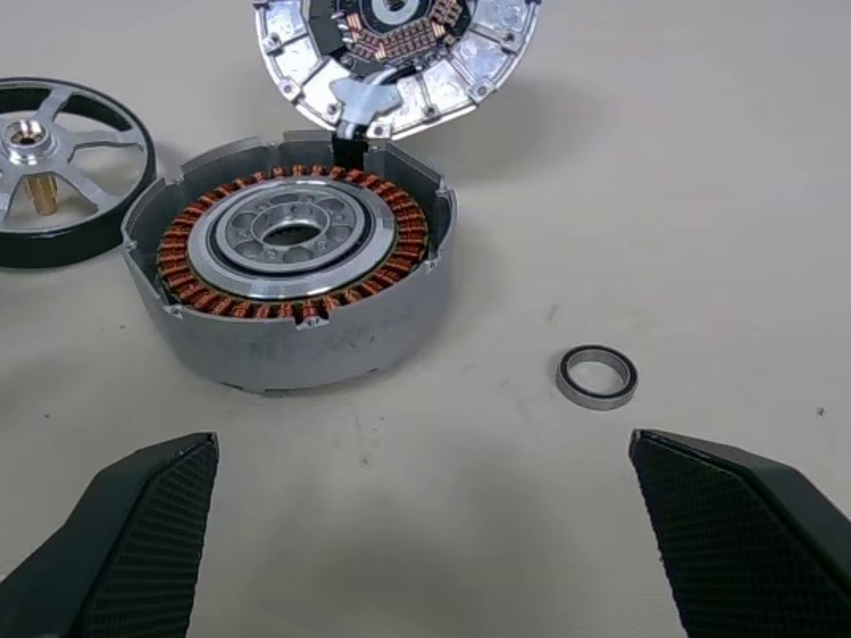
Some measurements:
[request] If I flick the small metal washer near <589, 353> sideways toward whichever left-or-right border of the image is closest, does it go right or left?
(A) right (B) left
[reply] A
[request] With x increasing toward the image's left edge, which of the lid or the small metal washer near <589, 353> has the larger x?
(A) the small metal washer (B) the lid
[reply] B
